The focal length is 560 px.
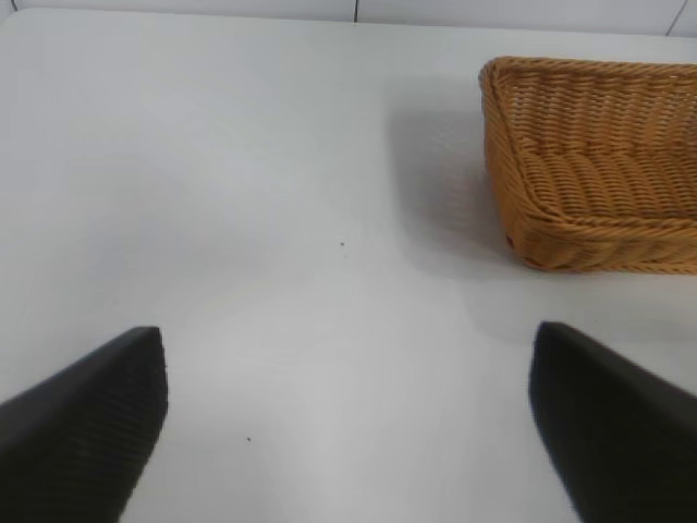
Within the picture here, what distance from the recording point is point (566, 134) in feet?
1.712

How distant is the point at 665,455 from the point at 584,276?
39.1cm

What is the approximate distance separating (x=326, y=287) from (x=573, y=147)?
27.6cm

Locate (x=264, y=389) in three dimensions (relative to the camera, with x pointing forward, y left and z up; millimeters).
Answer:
(362, 59, -92)

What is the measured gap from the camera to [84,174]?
1.567 ft

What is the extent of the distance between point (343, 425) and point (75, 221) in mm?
267

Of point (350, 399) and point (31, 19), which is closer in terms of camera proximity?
point (350, 399)

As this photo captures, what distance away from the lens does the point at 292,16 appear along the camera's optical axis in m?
0.665

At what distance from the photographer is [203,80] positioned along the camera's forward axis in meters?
0.573

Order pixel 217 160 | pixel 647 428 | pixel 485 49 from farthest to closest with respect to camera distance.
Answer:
pixel 485 49, pixel 217 160, pixel 647 428

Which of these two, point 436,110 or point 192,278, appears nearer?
point 192,278

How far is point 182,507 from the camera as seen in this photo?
314 mm

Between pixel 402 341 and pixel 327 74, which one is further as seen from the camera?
pixel 327 74

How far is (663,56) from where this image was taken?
2.198 feet

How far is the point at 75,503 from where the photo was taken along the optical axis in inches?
3.41

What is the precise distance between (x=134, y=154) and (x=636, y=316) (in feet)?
1.420

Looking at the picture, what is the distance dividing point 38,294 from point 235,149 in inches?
7.97

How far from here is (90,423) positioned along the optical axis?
3.59 inches

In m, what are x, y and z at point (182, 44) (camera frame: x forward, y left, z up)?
(0.608, 0.186, 0.218)

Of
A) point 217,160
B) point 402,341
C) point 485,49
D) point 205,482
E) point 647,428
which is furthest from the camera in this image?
point 485,49

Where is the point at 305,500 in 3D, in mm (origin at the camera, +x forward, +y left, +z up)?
(320, 28, -144)

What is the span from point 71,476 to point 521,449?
315mm

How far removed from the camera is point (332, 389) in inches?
14.39
